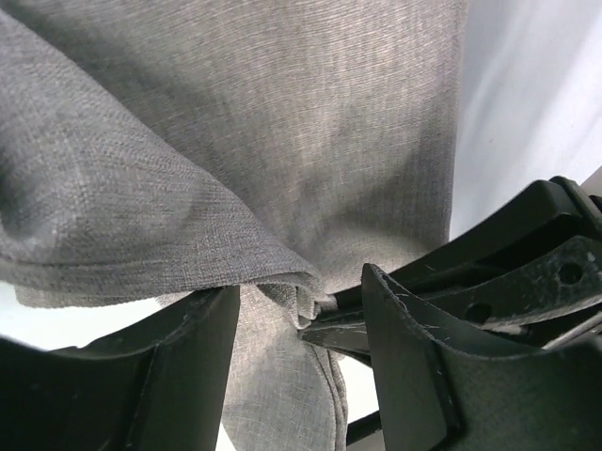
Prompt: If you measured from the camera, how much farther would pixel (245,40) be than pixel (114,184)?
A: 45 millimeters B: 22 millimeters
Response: B

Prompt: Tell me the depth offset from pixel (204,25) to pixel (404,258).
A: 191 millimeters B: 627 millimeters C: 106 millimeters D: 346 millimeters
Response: C

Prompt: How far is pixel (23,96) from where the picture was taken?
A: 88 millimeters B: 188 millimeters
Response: A

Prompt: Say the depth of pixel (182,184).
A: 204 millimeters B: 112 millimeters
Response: B

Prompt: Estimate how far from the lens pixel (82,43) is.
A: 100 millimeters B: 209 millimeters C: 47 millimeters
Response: A

